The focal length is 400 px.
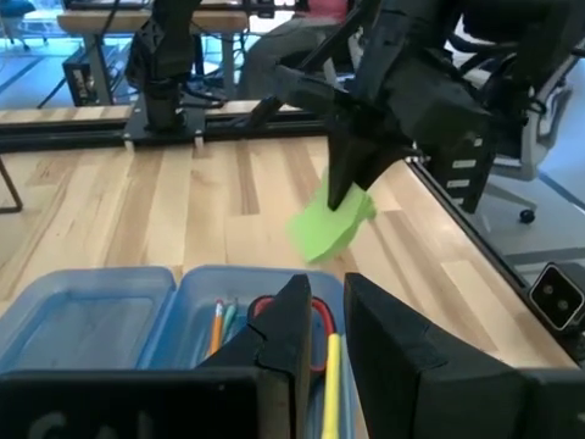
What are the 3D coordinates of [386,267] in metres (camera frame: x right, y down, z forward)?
(0.098, 0.050, 0.410)

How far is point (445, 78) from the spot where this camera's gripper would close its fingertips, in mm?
233

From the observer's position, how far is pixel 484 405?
0.138 feet

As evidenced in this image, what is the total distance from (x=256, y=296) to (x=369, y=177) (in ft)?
0.48

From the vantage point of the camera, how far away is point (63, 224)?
45.2 cm

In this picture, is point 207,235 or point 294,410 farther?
point 207,235

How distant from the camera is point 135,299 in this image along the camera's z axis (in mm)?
354

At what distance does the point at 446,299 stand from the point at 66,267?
378 mm

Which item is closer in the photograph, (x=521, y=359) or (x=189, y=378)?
(x=189, y=378)

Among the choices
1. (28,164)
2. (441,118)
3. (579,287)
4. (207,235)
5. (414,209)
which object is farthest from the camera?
(28,164)

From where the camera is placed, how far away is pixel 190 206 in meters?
0.49

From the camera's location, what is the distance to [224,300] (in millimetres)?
350

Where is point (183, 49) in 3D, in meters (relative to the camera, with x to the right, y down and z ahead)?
(-0.154, -0.239, 0.553)

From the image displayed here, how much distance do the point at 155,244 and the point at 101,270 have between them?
0.212ft

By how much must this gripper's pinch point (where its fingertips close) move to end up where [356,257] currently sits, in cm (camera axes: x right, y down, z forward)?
(5.9, 2.1, 31.2)

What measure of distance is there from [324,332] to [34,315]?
0.26 m

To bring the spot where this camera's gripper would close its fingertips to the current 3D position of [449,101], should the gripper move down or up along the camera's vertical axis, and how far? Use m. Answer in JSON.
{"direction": "up", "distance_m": 0.097}

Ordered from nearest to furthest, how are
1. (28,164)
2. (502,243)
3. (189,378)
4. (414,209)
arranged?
1. (189,378)
2. (414,209)
3. (28,164)
4. (502,243)

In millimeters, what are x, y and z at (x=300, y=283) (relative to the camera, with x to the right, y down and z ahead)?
(2, 16, 99)

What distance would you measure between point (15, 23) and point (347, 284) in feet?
14.43

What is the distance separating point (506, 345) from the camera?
1.099 ft

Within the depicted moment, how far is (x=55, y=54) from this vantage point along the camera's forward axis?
3.56 m

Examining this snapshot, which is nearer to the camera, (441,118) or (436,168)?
(441,118)

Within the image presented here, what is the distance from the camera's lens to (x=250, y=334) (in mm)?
70

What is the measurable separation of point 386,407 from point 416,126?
227mm

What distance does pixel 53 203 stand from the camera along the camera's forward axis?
0.49 metres

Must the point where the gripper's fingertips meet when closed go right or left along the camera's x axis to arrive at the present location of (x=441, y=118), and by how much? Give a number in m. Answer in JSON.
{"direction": "right", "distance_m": 0.089}
